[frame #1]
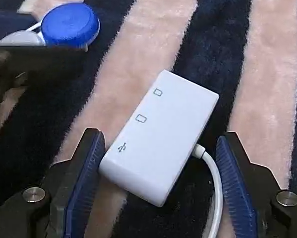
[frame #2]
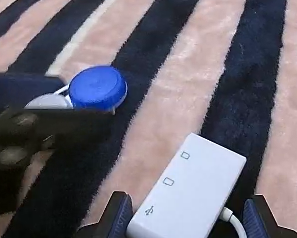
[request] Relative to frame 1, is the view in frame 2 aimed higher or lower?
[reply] higher
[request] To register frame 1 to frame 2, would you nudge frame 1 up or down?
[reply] down
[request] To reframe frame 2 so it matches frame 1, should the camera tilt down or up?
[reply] down
